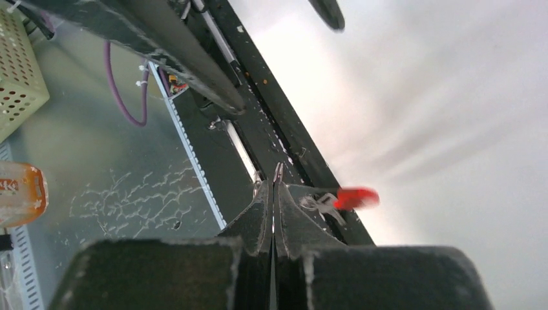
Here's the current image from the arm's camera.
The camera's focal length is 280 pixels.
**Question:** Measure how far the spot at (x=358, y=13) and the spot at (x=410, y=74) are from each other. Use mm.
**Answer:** Just about 111 millimetres.

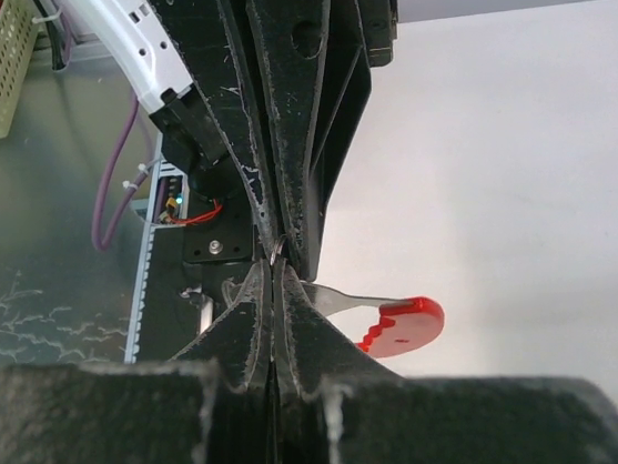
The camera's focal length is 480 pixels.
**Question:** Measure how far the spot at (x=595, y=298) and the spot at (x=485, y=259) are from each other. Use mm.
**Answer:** Just about 95 millimetres.

